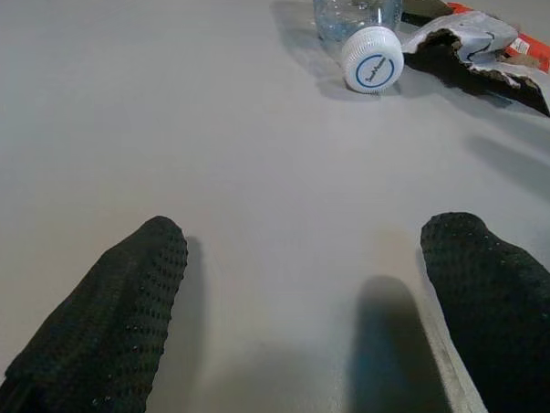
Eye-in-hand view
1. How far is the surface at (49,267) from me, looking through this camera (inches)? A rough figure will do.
4 inches.
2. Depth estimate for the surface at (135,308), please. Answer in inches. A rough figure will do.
3 inches.
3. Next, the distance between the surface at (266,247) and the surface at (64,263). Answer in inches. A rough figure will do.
2 inches.
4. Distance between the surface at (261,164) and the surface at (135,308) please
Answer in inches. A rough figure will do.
3 inches.
